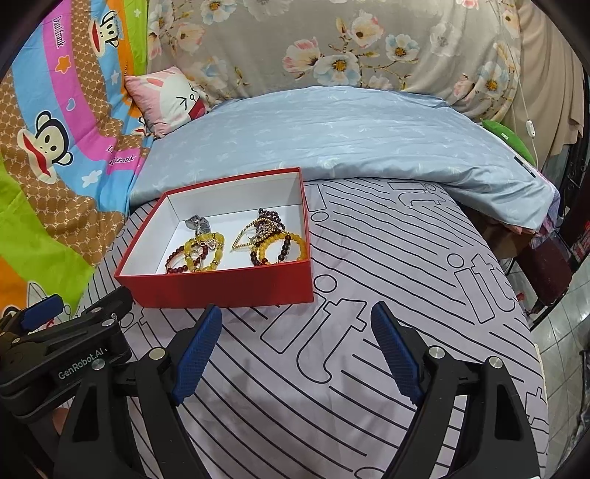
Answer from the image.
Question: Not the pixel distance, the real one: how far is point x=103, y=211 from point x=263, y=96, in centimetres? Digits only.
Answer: 84.4

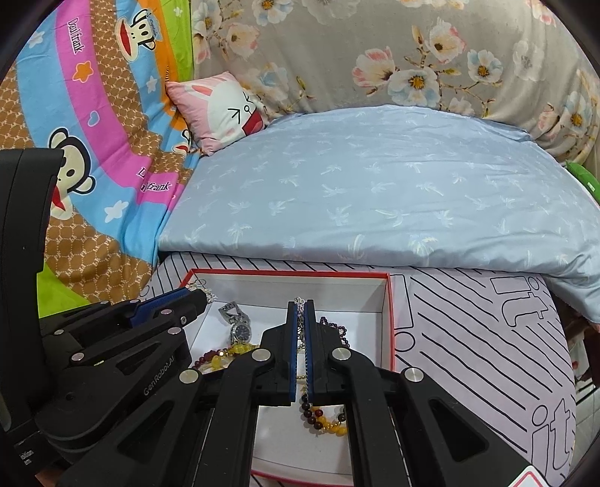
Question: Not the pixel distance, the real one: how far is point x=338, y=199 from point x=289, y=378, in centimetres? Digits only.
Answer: 33.1

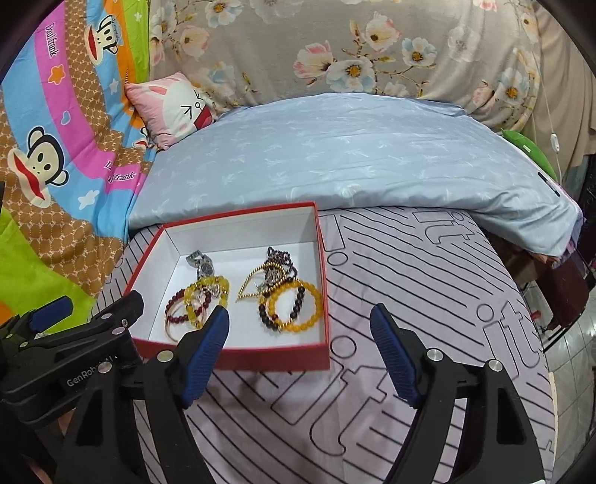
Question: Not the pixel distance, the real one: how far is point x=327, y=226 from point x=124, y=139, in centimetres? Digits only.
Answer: 73.9

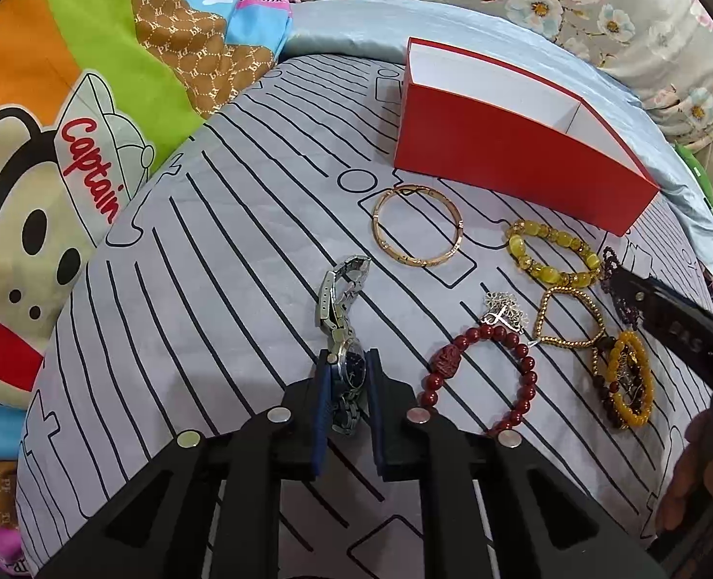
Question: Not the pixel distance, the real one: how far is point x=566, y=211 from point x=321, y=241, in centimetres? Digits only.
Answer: 19.5

